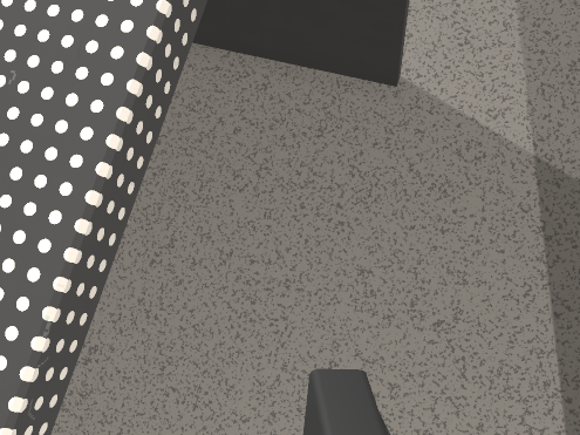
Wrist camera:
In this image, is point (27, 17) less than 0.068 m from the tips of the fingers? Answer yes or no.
No.
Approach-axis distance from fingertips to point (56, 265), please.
78 mm.
